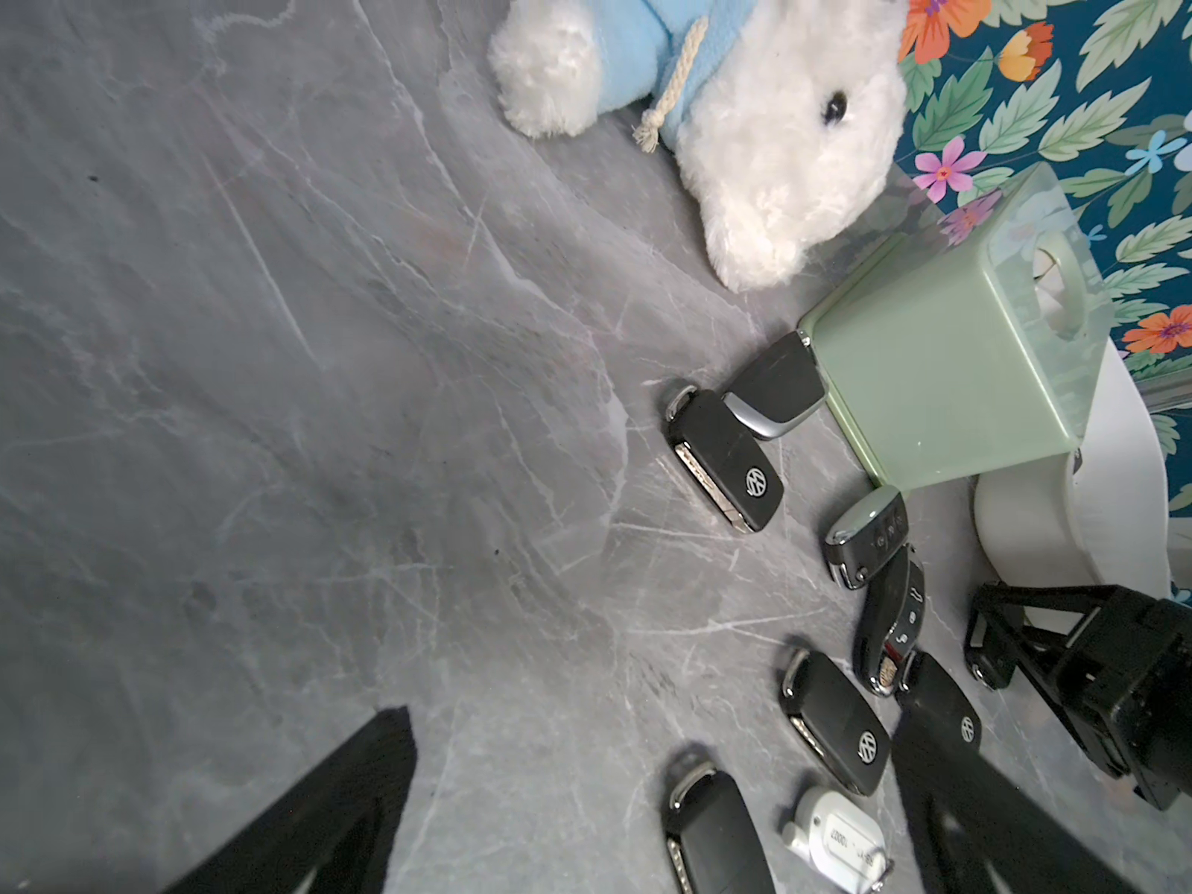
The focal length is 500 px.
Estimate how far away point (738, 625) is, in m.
0.225
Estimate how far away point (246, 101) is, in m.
0.161
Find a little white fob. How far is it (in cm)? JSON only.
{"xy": [833, 836], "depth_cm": 21.3}
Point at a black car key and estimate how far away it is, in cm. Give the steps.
Location: (833, 718)
Edge pixels: (789, 664), (880, 776)
Apparent size = sqrt((880 - 789)**2 + (776 - 664)**2) = 144 px
Physical size ~ 6.7 cm
Depth = focal length * physical size / apparent size = 500 * 6.7 / 144 = 23.3 cm
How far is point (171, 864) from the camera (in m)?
0.117
